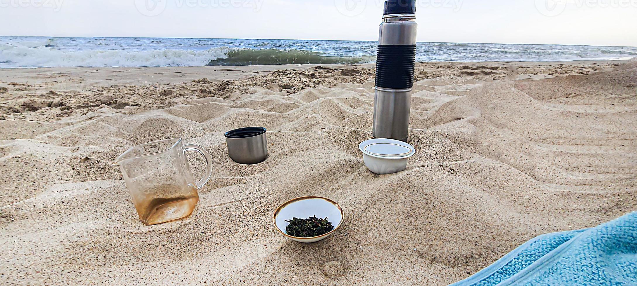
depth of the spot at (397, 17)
52.6 cm

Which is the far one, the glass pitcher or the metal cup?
the metal cup

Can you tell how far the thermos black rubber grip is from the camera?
54.4 cm

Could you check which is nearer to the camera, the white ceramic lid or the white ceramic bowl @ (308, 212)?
the white ceramic bowl

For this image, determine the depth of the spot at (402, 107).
57.2 cm

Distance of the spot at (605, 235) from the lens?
26.2 cm

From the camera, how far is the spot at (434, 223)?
38.7 cm

